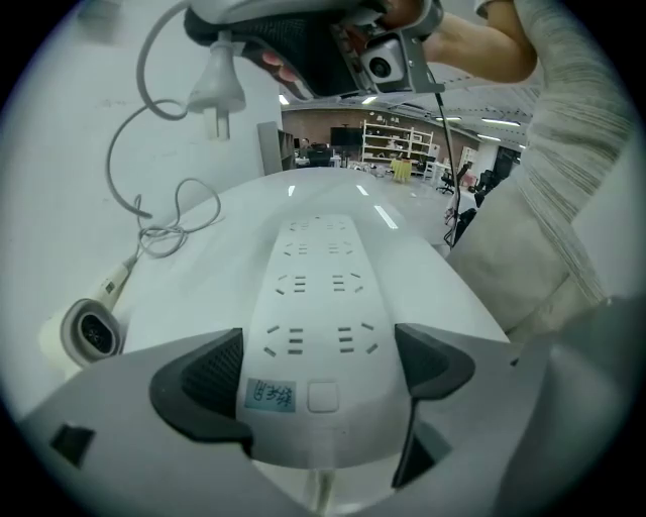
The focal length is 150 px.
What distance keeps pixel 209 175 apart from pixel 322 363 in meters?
0.628

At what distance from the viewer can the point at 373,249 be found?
183 mm

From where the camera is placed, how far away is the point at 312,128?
153.09 inches

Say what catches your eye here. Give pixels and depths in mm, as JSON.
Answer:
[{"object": "white power strip", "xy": [318, 292], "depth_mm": 125}]

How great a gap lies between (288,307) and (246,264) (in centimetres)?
8.8

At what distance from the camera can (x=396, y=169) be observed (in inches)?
132.44

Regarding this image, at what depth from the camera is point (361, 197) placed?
13.19 inches

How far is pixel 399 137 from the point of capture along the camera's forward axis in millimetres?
3946

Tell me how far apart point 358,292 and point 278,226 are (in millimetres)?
168

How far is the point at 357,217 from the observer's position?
0.824 feet

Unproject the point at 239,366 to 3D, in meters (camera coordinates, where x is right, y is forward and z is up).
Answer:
(-0.061, 0.090, -0.080)

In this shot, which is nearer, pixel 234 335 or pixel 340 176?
pixel 234 335

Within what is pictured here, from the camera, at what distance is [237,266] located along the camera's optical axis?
16.5 cm

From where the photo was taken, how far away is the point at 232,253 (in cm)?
18.2

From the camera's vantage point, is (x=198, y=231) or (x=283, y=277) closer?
(x=283, y=277)

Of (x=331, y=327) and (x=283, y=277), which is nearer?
(x=331, y=327)

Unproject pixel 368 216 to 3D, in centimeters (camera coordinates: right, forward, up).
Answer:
(8.1, 25.4, 7.1)

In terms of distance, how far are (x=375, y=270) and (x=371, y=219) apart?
12.0 centimetres
